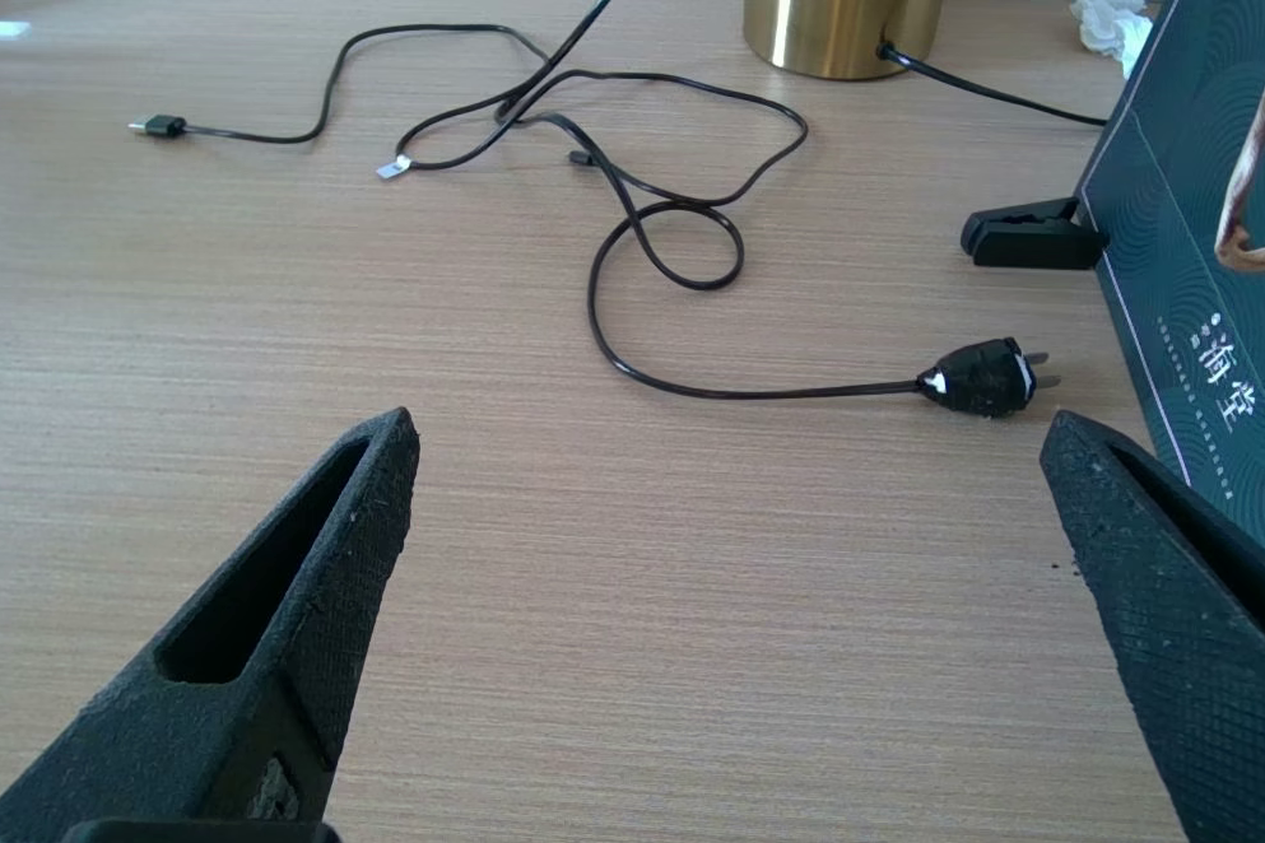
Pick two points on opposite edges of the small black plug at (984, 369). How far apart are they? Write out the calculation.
True size ~ 3.1 cm
Edges: (976, 344), (1000, 415)
Size in pixels = sqrt((1000 - 976)**2 + (415 - 344)**2) = 75 px
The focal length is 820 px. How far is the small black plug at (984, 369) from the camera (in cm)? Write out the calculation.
Distance = focal length * true size / size in pixels = 820 * 3.1 / 75 = 33.9 cm
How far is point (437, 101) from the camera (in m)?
0.47
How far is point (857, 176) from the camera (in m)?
0.43
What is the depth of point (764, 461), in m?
0.33
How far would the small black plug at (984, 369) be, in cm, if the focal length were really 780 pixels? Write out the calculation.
Distance = focal length * true size / size in pixels = 780 * 3.1 / 75 = 32.2 cm
